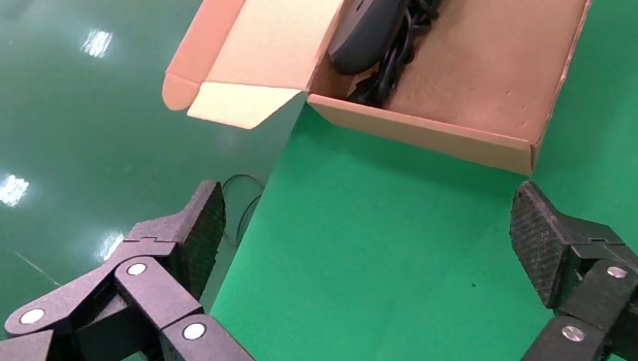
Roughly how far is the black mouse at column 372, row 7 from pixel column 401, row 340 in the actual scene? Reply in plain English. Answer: ~25.1 centimeters
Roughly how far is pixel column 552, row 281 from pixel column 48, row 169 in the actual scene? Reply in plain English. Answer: ~58.9 centimeters
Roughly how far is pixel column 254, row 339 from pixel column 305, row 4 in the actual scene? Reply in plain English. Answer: ~31.6 centimeters
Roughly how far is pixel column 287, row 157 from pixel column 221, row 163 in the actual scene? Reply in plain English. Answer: ~8.3 centimeters
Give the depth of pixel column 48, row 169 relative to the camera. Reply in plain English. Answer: It's about 55.8 centimeters away.
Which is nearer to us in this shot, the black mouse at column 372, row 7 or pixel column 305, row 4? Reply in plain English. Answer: The black mouse at column 372, row 7.
